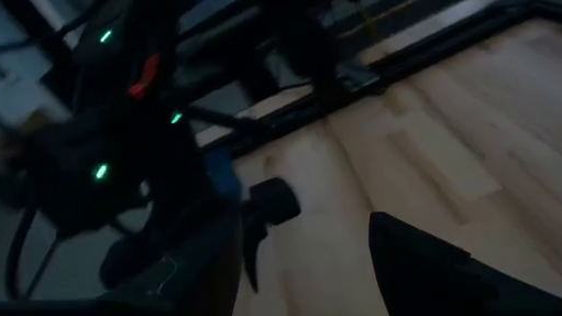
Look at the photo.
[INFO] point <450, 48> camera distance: 63.7 centimeters
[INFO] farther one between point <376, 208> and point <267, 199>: point <376, 208>
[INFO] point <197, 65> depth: 102.9 centimeters
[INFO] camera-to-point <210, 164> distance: 59.2 centimeters
